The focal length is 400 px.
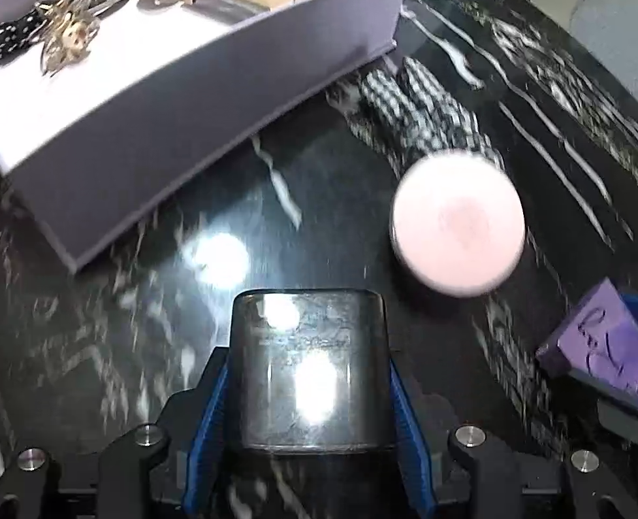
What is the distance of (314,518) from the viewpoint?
0.110 meters

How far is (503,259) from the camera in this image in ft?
0.442

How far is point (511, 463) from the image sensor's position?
68mm

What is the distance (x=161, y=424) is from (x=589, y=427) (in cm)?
16.2

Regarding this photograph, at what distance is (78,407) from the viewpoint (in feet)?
0.378

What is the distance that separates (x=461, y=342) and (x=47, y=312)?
160 mm

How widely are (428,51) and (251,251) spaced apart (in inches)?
7.35

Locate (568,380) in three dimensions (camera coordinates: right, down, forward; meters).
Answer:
(0.097, 0.047, 0.128)

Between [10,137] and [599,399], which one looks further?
[10,137]

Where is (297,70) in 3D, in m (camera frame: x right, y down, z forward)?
(-0.009, -0.087, 0.172)

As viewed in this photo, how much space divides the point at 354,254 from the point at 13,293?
14.2cm

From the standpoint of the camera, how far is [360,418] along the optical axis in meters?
0.091

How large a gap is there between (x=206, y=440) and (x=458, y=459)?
2.18 inches

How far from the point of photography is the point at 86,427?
0.113m

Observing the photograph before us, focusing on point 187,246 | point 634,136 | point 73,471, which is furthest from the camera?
point 634,136

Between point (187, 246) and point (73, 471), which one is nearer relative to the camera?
point (73, 471)

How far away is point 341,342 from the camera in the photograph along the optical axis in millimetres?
102

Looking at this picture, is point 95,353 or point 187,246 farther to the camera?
point 187,246

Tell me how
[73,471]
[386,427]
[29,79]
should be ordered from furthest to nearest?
[29,79] > [386,427] > [73,471]

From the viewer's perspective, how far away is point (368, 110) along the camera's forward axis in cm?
19.6

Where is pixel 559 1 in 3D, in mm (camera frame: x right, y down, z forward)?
(1026, -1073, 1199)

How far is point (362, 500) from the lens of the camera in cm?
11.4

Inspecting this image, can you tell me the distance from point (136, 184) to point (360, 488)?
5.29 inches
